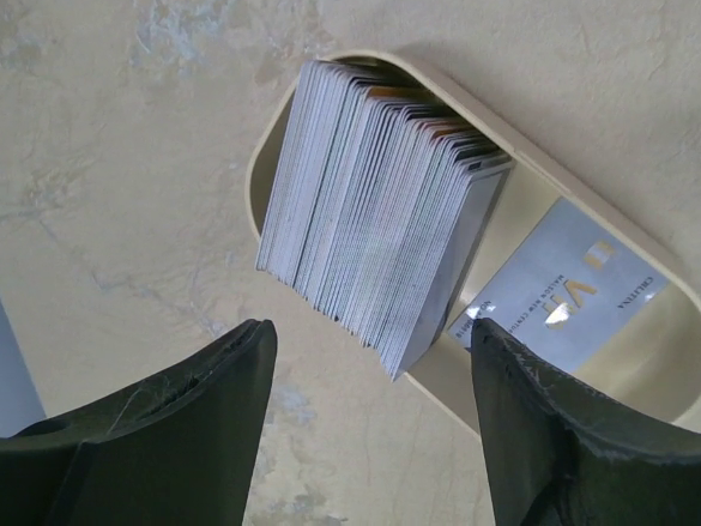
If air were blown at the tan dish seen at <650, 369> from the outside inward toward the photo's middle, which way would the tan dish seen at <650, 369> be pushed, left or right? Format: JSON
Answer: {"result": "left"}
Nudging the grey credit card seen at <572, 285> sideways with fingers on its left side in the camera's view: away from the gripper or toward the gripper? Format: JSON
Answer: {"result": "away from the gripper"}
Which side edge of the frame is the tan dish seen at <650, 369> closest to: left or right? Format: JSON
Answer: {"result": "right"}
